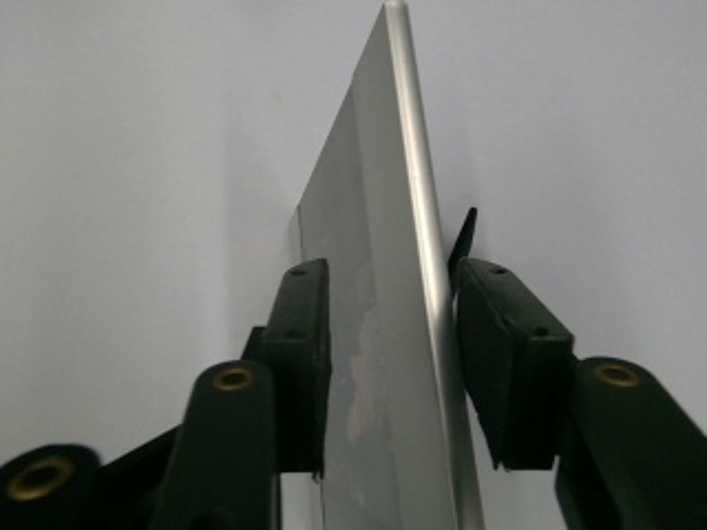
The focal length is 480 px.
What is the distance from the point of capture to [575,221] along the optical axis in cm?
26.1

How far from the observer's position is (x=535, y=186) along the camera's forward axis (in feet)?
0.867

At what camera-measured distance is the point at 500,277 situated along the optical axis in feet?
0.299

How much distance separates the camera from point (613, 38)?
0.933 ft

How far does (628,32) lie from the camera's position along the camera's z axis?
286 mm

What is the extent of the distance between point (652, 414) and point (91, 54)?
0.312 metres

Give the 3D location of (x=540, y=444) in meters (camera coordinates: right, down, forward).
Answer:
(0.030, 0.028, 0.076)

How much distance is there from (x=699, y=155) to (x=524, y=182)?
0.105 metres

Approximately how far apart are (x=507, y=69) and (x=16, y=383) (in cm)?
31.0

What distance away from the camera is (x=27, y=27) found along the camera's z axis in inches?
10.62

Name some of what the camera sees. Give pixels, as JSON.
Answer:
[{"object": "plate", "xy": [383, 166]}]

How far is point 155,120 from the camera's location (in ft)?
0.864

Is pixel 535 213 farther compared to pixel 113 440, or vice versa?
pixel 535 213

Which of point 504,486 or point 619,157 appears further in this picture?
point 619,157

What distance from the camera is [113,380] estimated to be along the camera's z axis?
0.236 meters

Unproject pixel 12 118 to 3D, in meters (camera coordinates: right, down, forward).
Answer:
(-0.187, -0.080, 0.260)

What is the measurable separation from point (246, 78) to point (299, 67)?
0.100 feet
